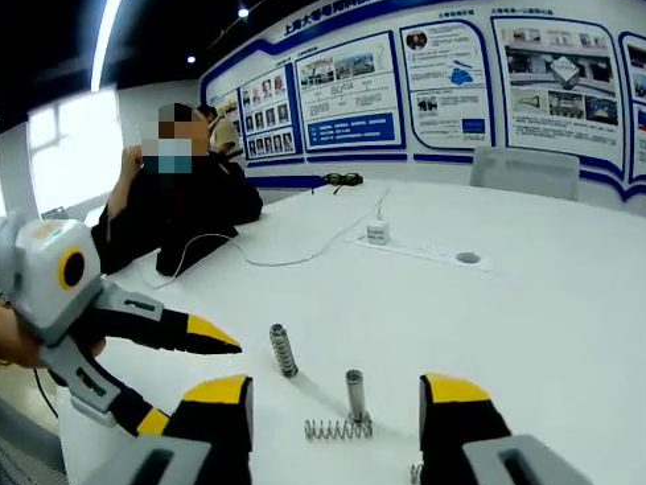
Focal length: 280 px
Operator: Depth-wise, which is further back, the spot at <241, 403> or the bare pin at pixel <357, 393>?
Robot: The bare pin at pixel <357, 393>.
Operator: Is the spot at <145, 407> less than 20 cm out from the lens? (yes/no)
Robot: Yes.
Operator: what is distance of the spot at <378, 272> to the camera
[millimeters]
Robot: 412 mm.
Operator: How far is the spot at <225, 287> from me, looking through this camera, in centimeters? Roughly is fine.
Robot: 43 cm.
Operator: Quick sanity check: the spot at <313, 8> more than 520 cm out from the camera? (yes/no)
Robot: No.
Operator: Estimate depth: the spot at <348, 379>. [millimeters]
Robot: 167 mm.
